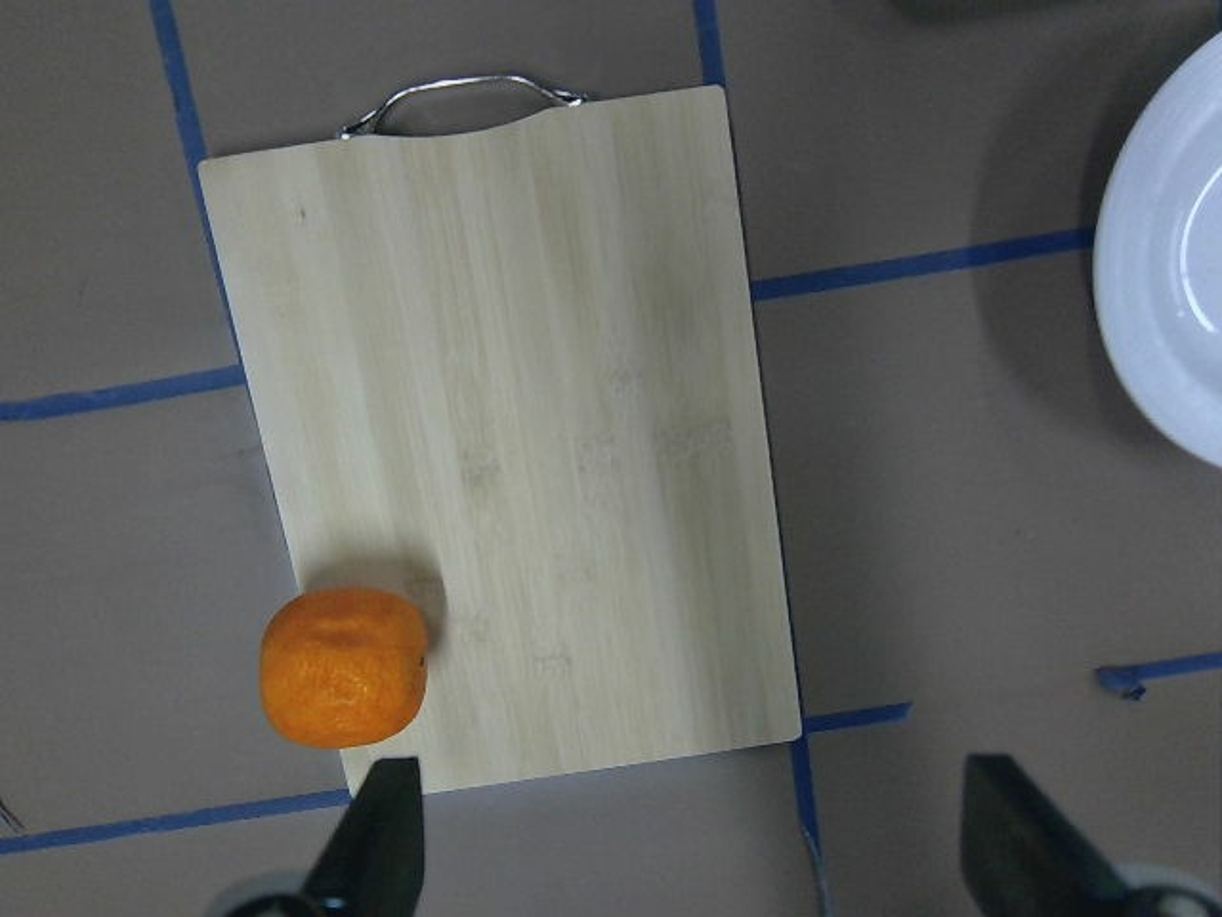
Across the image, toward the orange seen at (x=340, y=660), which way does the plate seen at (x=1159, y=218) need to go? Left or right?
Answer: left
Compared with 10 cm, is the orange seen at (x=340, y=660) narrower?
Answer: yep
Which vertical direction in the frame gets the plate seen at (x=1159, y=218) over to the orange seen at (x=340, y=660)?
Answer: down
